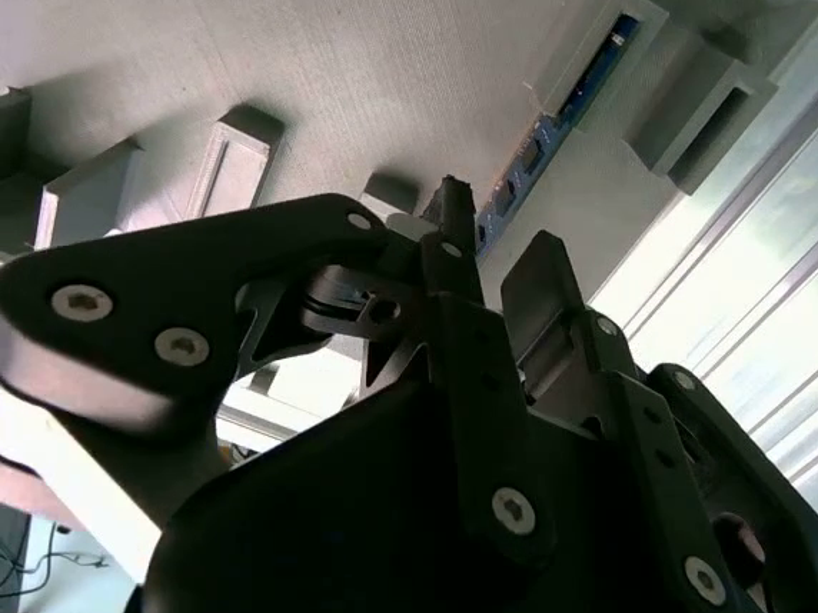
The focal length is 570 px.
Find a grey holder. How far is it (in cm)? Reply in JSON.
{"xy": [246, 136], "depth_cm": 16.6}
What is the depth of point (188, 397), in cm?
6.7
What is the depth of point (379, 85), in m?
0.17
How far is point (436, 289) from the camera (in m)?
0.11
